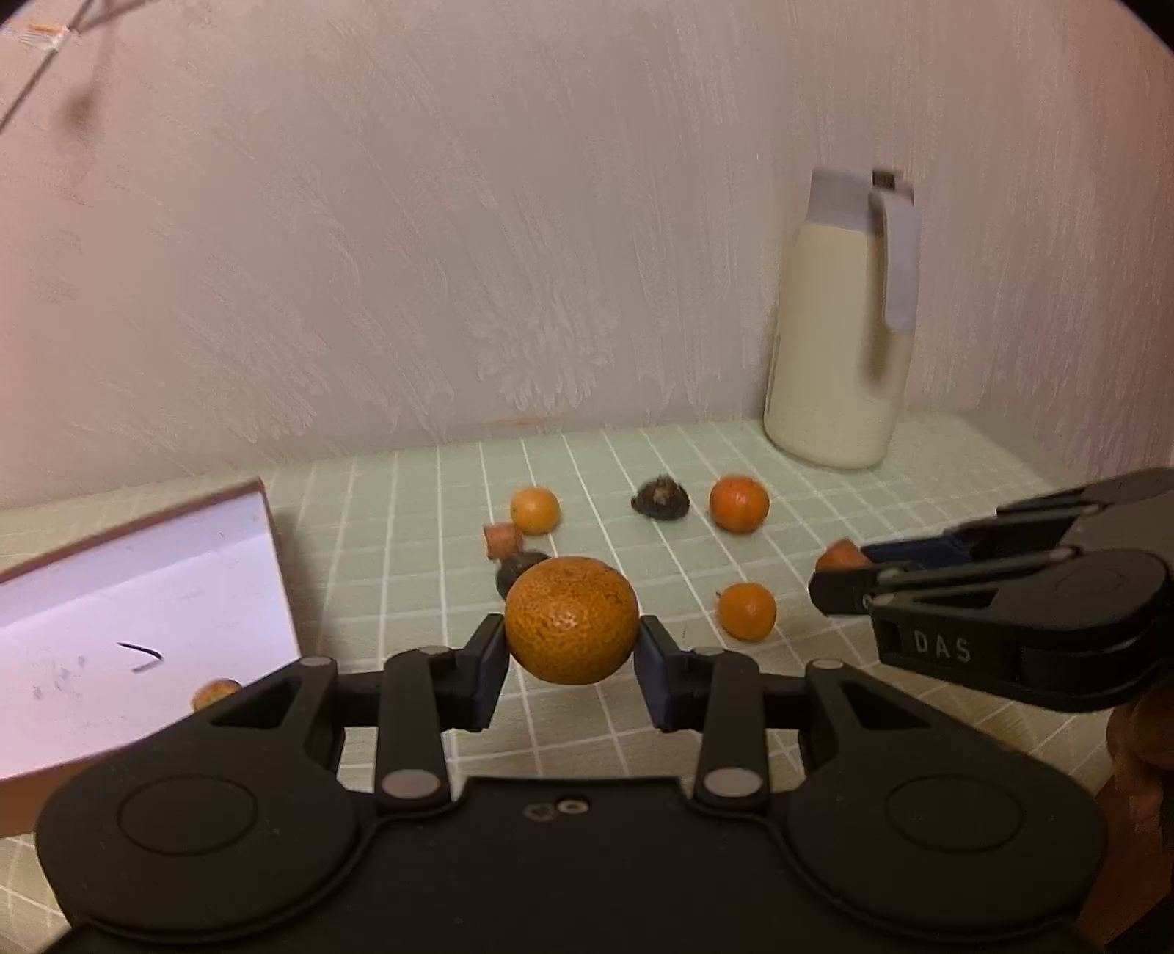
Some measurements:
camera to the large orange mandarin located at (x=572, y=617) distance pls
~0.137 m.
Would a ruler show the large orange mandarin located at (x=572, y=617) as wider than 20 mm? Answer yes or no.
Yes.
